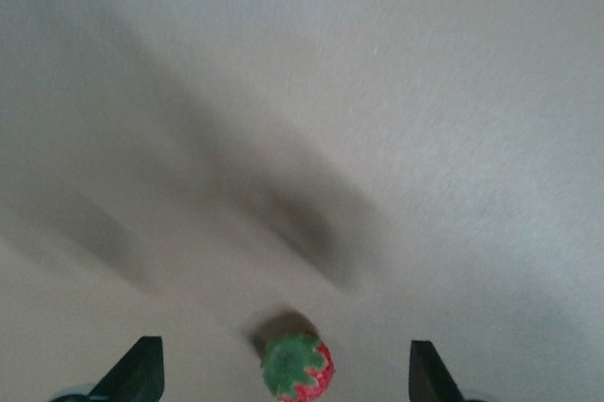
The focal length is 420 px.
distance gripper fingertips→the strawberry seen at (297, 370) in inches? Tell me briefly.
The Euclidean distance from the gripper fingertips to the strawberry seen at (297, 370) is 1 in.
